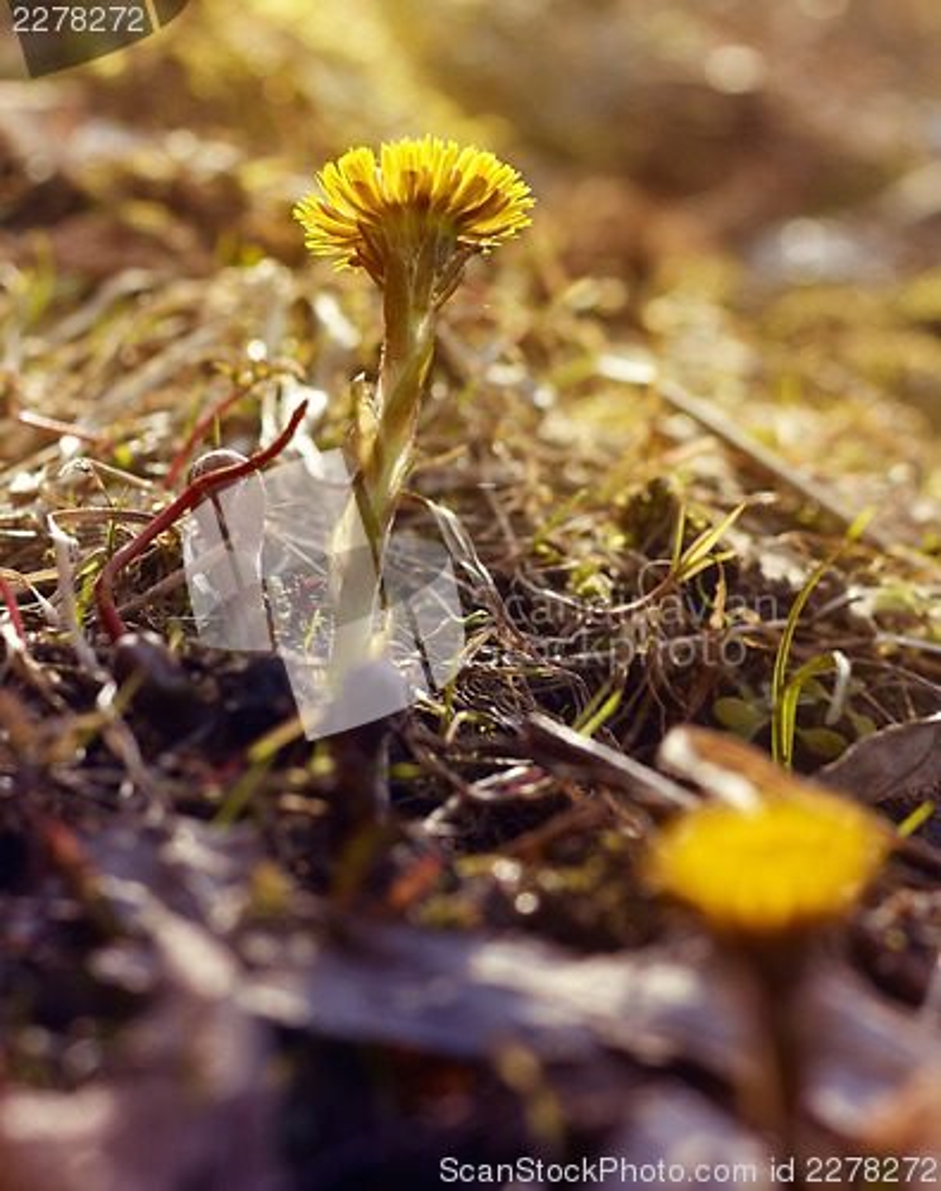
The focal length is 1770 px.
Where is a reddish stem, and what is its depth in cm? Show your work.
Position in the image: (170, 520)
Edge pixels: (96, 601), (303, 401)
Span in pixels = √((303 - 96)² + (601 - 401)²) = 288 px
Actual span ≈ 3.2 cm
Distance from the camera = focal length × actual span / span in pixels = 1770 × 3.2 / 288 = 19.7 cm
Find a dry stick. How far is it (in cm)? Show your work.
Position in the image: (739, 441)
Edge pixels: (601, 356), (892, 544)
Span in pixels = √((892 - 601)² + (544 - 356)²) = 346 px
Actual span ≈ 5.9 cm
Distance from the camera = focal length × actual span / span in pixels = 1770 × 5.9 / 346 = 30.2 cm
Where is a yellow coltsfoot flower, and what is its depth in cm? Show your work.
Position in the image: (413, 279)
Edge pixels: (337, 684), (427, 136)
Span in pixels = √((427 - 337)² + (684 - 136)²) = 555 px
Actual span ≈ 6.2 cm
Distance from the camera = focal length × actual span / span in pixels = 1770 × 6.2 / 555 = 19.8 cm
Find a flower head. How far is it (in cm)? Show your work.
Position in the image: (770, 861)
Edge pixels: (651, 875), (887, 849)
Span in pixels = √((887 - 651)² + (875 - 849)²) = 237 px
Actual span ≈ 1.9 cm
Distance from the camera = focal length × actual span / span in pixels = 1770 × 1.9 / 237 = 14.2 cm
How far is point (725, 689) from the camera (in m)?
0.232
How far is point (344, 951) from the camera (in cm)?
15.5
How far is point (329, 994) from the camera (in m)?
0.151
